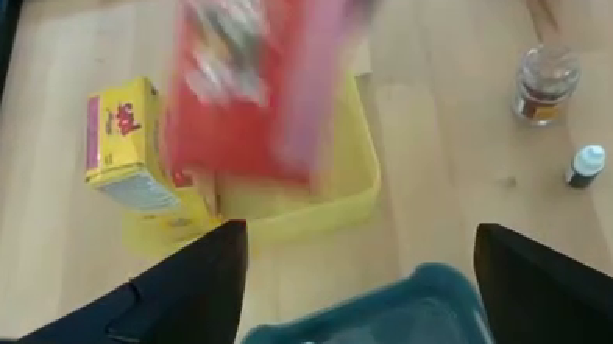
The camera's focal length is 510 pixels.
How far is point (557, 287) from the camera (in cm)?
7.5
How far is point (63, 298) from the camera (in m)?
0.414
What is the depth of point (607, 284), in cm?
7.6
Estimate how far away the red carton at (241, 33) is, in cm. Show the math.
True size ≈ 3.9 cm
Endpoints: (181, 20), (338, 55)
Size in pixels = √((338 − 181)² + (55 − 20)²) = 161 px
Distance = focal length × true size / size in pixels = 510 × 3.9 / 161 = 12.4 cm
